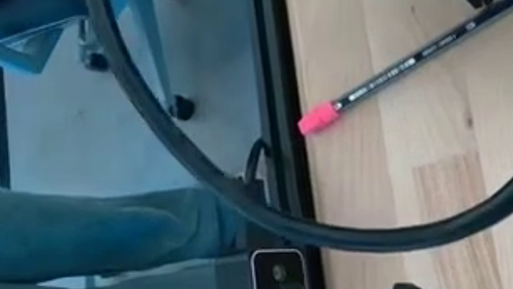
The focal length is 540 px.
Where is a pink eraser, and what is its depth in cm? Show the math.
Location: (321, 116)
Opposite edges: (299, 131), (334, 107)
Size in pixels = √((334 - 299)² + (131 - 107)²) = 42 px
Physical size ≈ 2.4 cm
Distance = focal length · physical size / size in pixels = 540 · 2.4 / 42 = 30.9 cm
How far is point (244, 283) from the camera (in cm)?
26.9
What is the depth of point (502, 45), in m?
0.26
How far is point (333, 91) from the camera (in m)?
0.31
